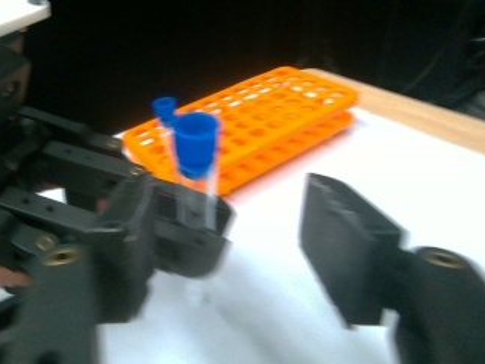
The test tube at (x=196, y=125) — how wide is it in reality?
0.013m
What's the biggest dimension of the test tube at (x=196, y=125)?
0.046m
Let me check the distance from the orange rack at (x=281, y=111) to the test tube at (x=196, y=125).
0.255m
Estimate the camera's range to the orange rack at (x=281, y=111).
0.349m
